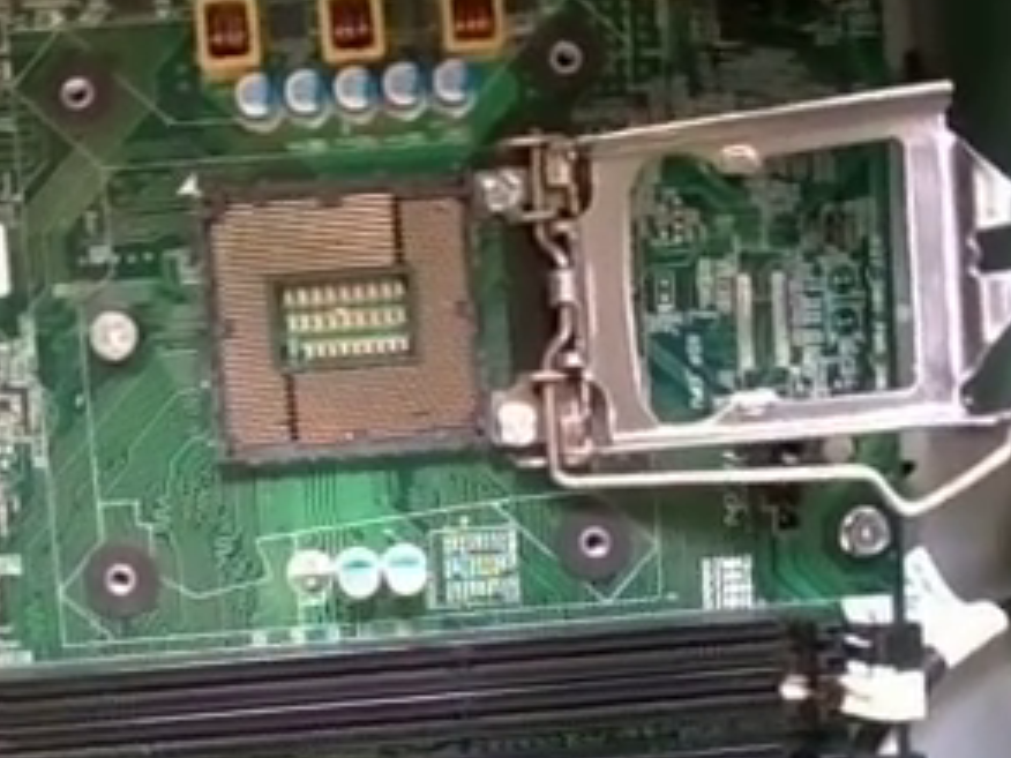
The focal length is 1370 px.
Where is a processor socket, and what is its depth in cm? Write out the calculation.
Position in the image: (344, 330)
Opposite edges: (335, 191), (352, 450)
Size in the image = √((352 − 335)² + (450 − 191)²) = 260 px
Physical size ≈ 4.0 cm
Distance from the camera = focal length × physical size ÷ size in the image = 1370 × 4.0 ÷ 260 = 21.1 cm
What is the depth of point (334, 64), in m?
0.21
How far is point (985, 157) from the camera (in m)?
0.19
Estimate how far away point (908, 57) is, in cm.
21.4
